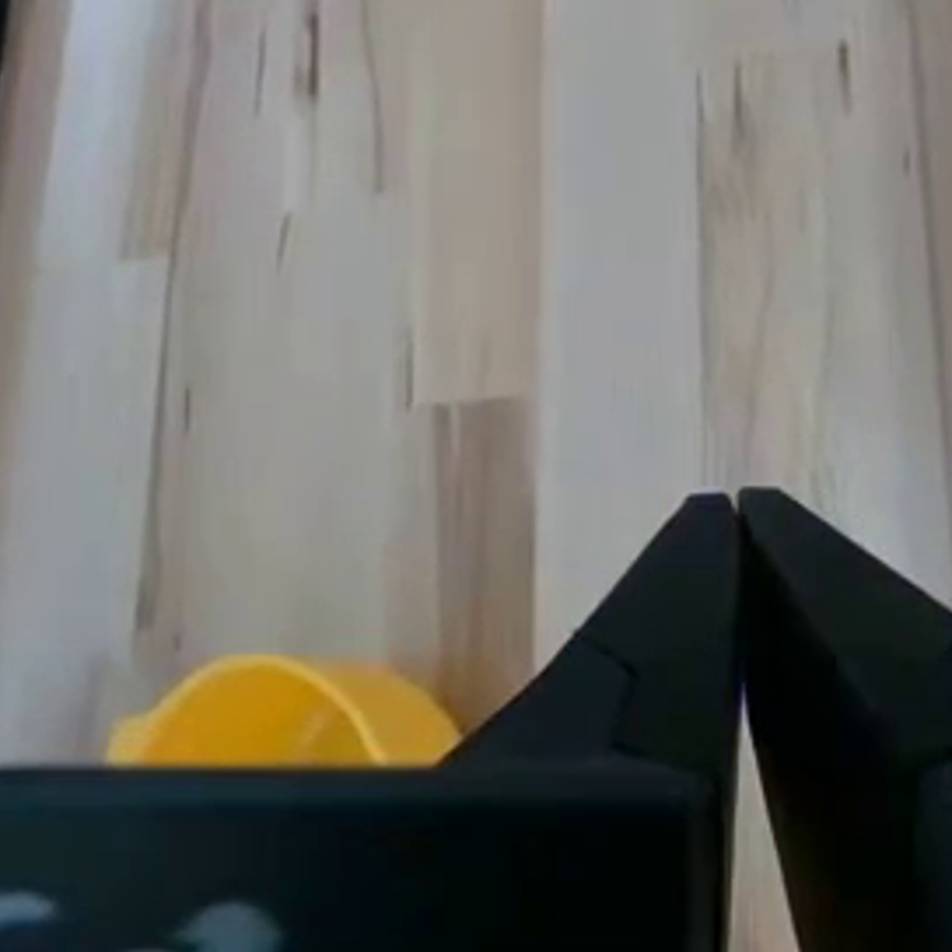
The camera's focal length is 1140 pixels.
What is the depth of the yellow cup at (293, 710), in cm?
24.9
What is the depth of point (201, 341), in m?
0.335
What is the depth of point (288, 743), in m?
0.261
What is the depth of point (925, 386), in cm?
24.2
